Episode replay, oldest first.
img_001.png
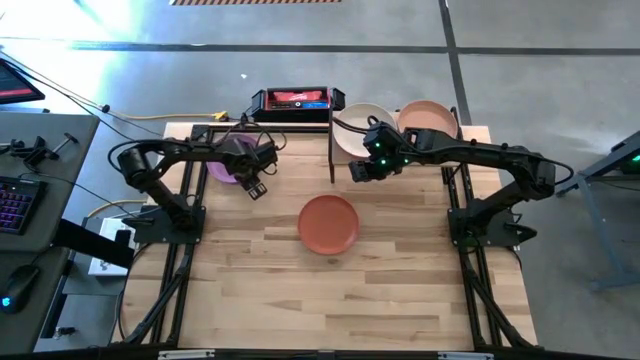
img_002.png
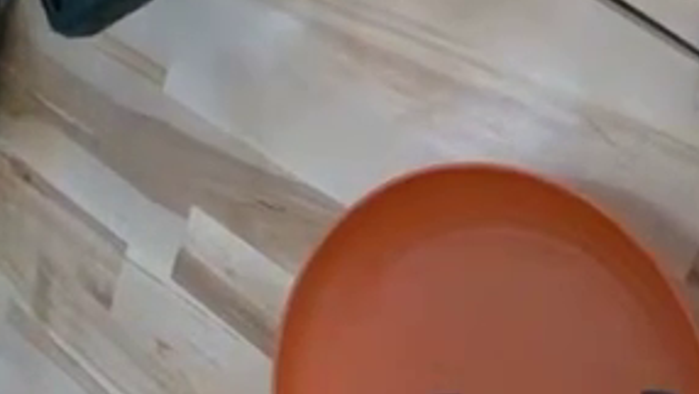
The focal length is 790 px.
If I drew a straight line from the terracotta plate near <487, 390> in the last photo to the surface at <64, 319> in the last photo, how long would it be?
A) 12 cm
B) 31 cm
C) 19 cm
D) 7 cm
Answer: B
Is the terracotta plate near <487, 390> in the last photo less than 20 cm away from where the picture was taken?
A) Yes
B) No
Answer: B
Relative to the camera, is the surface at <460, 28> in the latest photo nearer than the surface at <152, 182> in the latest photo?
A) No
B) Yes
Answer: B
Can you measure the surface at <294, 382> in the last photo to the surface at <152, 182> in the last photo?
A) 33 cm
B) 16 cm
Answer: B
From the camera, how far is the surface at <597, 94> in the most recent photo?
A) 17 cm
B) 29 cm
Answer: B
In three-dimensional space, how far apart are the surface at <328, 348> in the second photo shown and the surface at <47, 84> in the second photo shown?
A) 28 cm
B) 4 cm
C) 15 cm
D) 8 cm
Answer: A
